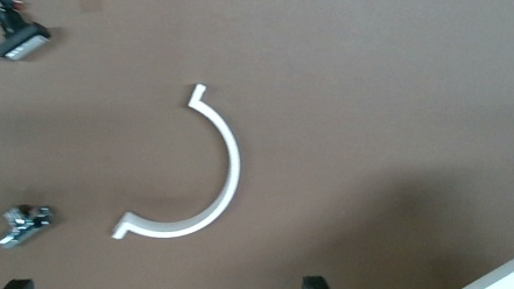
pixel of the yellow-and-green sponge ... not in frame
